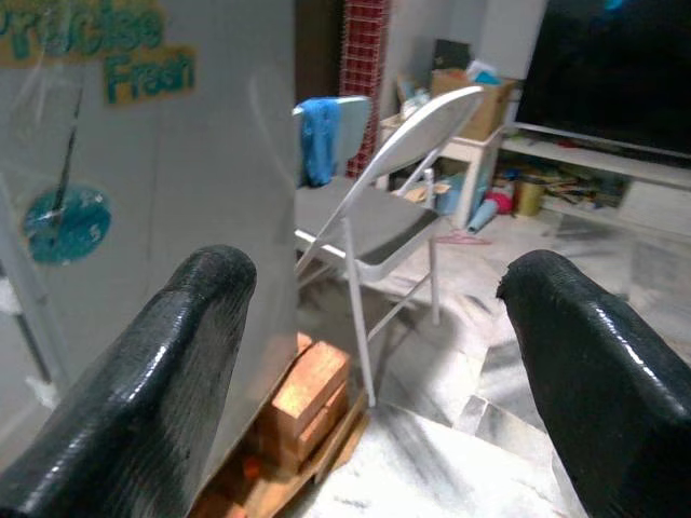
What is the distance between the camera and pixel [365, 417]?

105.5 centimeters

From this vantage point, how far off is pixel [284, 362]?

87.7 centimeters

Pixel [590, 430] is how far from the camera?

7.0 centimeters

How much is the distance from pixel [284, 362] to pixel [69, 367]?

50.6 centimeters

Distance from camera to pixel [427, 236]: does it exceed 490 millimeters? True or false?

true

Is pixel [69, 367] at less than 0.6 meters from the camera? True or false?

true

